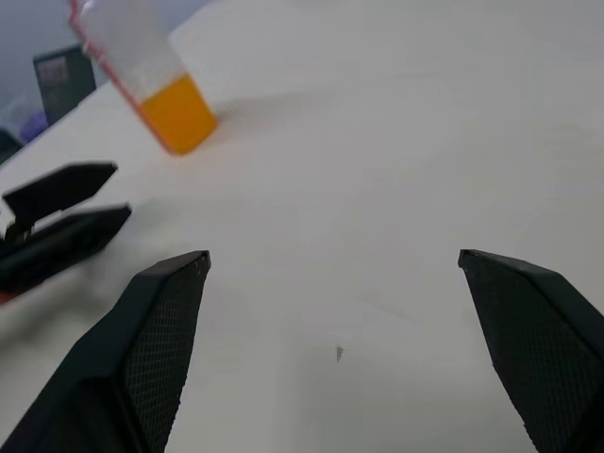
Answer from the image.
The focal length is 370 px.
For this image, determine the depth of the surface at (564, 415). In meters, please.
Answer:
0.063
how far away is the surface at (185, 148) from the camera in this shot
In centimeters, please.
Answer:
34.3
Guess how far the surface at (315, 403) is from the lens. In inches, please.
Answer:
5.7
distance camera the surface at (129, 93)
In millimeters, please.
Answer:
306
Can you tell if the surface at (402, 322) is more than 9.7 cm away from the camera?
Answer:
yes
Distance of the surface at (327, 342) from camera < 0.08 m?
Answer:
no
